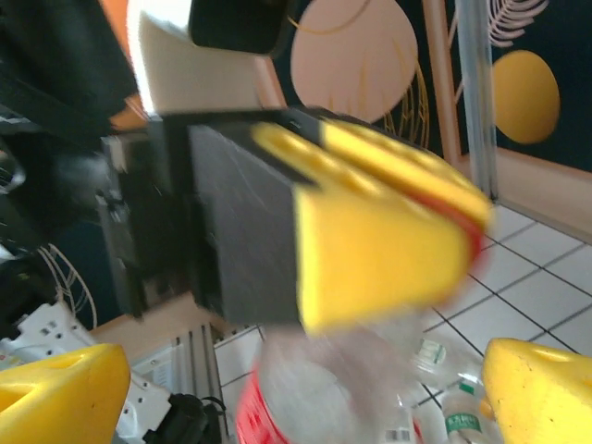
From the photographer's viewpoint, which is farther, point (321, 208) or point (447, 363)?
point (447, 363)

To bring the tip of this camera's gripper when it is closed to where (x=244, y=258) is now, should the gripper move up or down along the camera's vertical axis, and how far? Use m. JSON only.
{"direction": "up", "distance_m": 0.026}

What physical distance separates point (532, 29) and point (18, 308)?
845mm

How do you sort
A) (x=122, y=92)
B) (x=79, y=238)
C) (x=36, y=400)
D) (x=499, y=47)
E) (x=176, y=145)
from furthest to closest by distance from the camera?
(x=499, y=47) → (x=79, y=238) → (x=122, y=92) → (x=176, y=145) → (x=36, y=400)

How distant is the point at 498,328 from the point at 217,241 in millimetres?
597

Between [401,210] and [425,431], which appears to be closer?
[401,210]

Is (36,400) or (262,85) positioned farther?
(262,85)

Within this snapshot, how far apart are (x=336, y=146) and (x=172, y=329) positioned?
0.765 metres

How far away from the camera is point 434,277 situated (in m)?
0.083

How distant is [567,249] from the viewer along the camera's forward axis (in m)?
0.652

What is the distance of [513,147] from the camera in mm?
764

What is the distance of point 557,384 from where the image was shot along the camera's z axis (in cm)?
6.7

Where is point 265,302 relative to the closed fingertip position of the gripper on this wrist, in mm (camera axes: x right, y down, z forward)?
(-10, -15, 2)

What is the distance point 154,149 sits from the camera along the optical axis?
11.0cm

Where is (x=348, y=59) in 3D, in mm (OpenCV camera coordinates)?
(97, -308, 675)

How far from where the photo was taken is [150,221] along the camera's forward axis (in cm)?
11.0

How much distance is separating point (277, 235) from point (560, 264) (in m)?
0.719

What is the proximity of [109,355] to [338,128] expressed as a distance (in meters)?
0.095

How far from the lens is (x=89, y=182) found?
0.578ft

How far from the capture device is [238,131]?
0.096 m

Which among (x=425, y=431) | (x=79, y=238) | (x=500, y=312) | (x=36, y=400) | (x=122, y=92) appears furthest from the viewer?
(x=79, y=238)

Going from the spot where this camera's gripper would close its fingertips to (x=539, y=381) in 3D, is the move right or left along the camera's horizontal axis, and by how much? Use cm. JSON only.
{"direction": "right", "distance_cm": 4.6}

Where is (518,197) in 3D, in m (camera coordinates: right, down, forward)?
(0.500, -0.064, 0.813)

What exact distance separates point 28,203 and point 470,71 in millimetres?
802

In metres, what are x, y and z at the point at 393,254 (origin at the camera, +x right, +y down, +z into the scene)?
(0.022, 0.006, 0.081)

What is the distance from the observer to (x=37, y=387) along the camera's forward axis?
0.226 feet

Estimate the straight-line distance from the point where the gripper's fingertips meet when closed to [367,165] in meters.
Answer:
0.063
